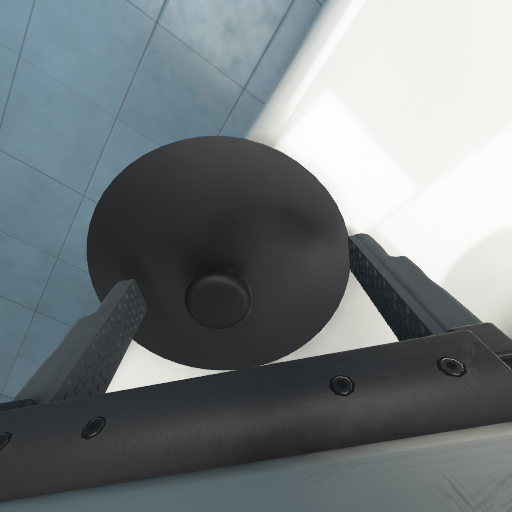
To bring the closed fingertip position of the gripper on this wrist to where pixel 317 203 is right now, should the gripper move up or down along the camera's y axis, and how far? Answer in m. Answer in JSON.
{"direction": "up", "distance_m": 0.039}

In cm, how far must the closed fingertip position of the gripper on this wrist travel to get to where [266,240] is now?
2.7

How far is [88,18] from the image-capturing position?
82.6 centimetres

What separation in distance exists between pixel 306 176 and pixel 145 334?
145mm

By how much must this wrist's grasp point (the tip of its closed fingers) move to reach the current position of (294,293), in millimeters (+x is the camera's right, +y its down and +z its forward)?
(31, 14, 31)

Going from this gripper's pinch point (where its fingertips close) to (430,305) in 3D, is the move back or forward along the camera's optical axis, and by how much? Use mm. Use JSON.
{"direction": "back", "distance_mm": 65}

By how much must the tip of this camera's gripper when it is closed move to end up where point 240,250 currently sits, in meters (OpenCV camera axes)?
(-0.002, -0.013, 0.016)

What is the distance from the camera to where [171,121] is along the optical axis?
37.33 inches

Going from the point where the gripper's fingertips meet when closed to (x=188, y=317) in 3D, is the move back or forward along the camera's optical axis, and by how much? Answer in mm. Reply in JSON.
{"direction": "forward", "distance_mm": 36}

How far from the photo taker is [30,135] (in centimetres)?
95.1

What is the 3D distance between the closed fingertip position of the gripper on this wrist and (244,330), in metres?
0.059

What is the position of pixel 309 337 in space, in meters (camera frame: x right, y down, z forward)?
(0.037, 0.057, 0.203)

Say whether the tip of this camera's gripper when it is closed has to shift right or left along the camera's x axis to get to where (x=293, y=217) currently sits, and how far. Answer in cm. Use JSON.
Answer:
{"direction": "right", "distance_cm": 2.8}

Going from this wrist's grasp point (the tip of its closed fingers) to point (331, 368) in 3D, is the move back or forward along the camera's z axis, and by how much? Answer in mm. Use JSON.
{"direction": "back", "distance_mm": 93}

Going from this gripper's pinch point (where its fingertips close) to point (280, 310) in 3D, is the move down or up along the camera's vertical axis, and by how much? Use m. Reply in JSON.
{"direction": "down", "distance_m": 0.026}

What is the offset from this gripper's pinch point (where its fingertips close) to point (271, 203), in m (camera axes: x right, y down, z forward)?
(0.015, -0.038, 0.006)

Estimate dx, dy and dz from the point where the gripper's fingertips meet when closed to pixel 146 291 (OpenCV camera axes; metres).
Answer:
(-0.061, 0.013, 0.027)

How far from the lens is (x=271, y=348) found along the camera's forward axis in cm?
20.5

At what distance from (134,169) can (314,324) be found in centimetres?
14.6

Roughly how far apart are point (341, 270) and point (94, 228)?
0.483ft
